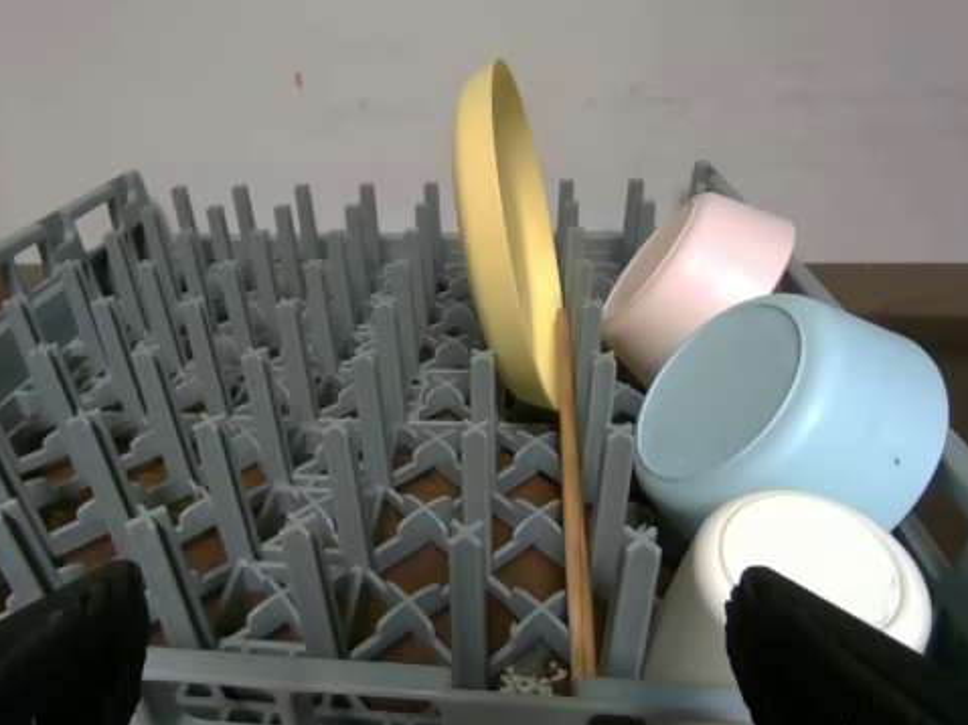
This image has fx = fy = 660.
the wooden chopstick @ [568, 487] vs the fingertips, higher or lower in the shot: Higher.
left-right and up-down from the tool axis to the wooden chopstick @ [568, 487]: Right 5.6 cm, then down 10.2 cm.
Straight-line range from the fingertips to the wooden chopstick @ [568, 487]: 20.1 cm.
